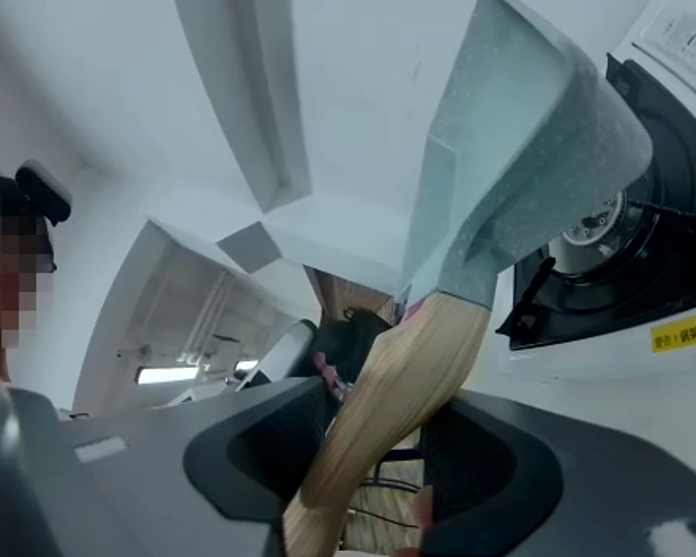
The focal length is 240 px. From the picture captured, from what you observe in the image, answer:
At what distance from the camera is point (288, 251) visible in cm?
117.6

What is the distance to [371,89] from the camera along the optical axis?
1.530 ft

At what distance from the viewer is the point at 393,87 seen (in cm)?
44.3

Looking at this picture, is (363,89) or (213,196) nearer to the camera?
(363,89)

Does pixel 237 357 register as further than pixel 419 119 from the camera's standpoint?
Yes

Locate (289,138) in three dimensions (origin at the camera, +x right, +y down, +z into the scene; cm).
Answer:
(-19.8, -45.1, 70.3)

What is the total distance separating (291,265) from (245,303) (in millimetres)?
2354

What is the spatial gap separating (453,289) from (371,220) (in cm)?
88.4

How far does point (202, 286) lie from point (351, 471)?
352.4 centimetres

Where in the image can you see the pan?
(502,157)

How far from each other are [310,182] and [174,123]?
507mm

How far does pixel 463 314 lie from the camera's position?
7.1 centimetres

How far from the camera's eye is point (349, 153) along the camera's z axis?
0.687m

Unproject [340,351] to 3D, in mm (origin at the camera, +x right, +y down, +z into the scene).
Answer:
(-42, 351, 1135)

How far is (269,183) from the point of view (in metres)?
0.881

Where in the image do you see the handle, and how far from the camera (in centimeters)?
(390, 392), 7.2 centimeters

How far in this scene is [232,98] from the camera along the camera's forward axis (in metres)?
0.518

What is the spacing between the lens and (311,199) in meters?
0.942

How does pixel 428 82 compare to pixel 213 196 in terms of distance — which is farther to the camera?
pixel 213 196
